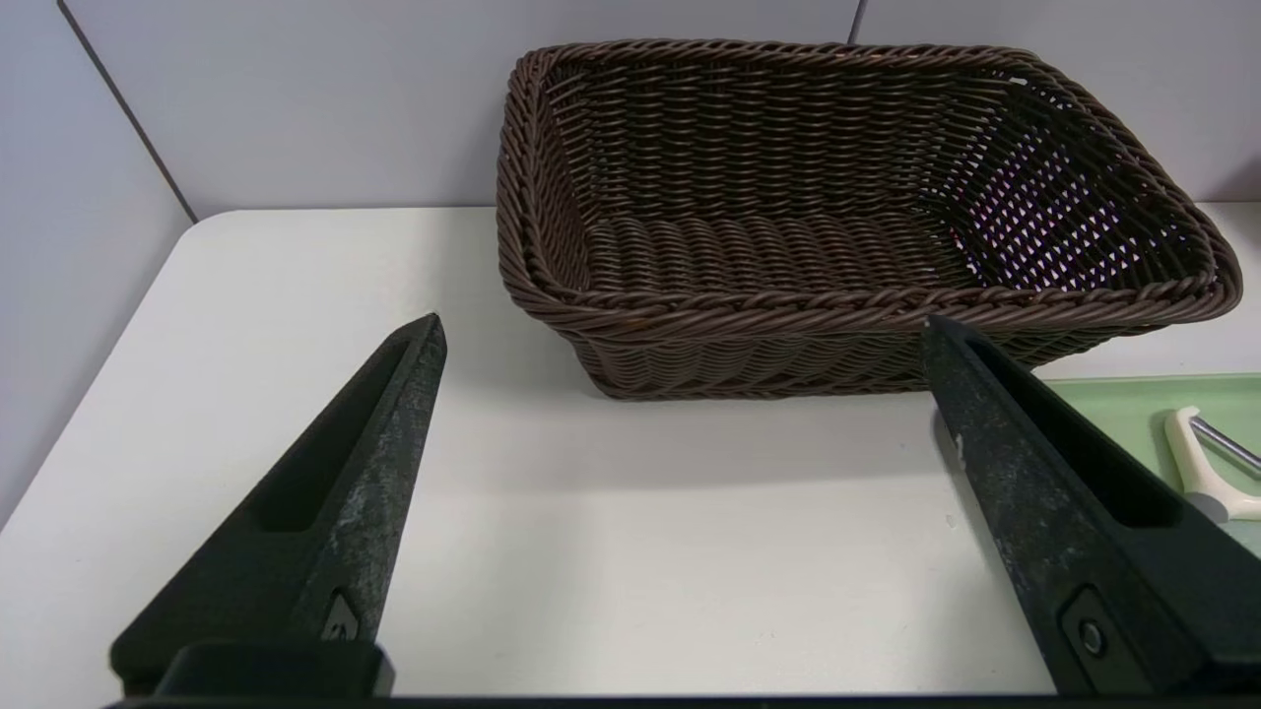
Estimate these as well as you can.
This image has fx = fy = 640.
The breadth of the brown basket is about 18.7 centimetres.
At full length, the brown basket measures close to 29.3 centimetres.
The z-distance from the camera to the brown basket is 39.2 centimetres.
